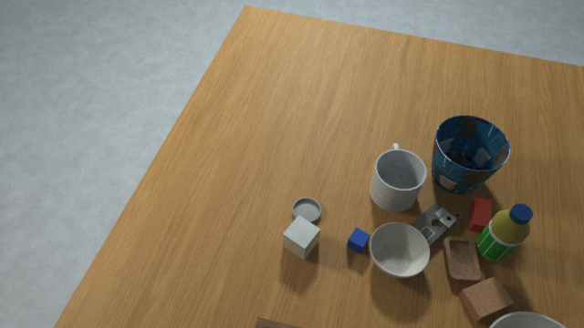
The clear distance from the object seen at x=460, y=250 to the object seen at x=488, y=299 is 6 millimetres.
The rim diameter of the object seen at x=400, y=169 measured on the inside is 85 millimetres.
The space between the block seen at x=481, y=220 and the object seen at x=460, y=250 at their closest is 25 millimetres.
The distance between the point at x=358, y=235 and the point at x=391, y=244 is 67 millimetres.
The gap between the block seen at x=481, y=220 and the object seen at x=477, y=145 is 16 millimetres.
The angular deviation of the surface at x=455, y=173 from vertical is 9 deg.
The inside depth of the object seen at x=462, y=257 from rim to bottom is 9 millimetres.
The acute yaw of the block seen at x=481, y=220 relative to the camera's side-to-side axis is 74 deg.
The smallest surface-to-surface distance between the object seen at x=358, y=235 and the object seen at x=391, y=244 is 6 millimetres.
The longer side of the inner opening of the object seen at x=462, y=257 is 64 millimetres.
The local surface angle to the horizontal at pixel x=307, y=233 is 1 deg.
